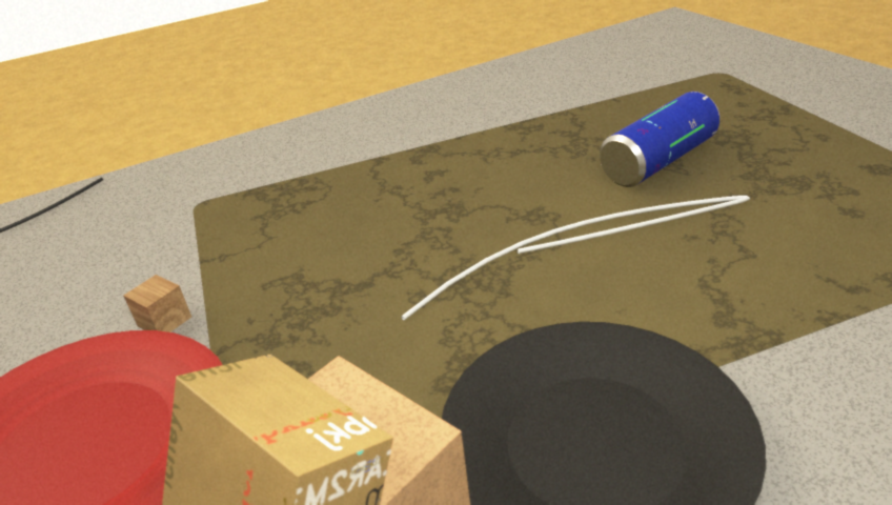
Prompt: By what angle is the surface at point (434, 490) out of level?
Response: 90 degrees

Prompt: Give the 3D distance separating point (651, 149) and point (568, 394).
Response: 11.3 inches

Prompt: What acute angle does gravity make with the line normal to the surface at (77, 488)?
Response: 0 degrees

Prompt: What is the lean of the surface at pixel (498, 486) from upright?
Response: 69 degrees

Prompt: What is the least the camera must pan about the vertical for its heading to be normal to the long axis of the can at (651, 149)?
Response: 42 degrees

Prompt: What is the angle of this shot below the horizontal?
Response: 35 degrees

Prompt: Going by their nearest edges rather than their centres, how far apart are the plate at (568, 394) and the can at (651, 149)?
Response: 8.3 inches

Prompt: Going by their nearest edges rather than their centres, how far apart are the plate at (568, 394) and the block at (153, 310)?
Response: 9.7 inches

